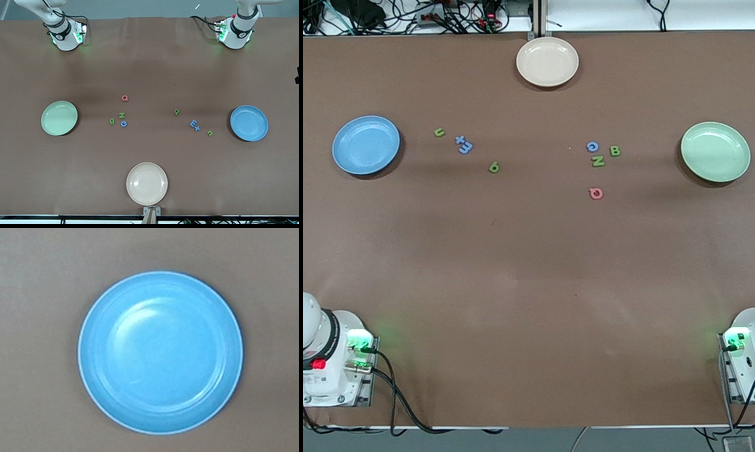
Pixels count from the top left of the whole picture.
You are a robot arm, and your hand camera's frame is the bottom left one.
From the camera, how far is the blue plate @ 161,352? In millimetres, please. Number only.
622

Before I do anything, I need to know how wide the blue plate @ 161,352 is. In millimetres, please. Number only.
200

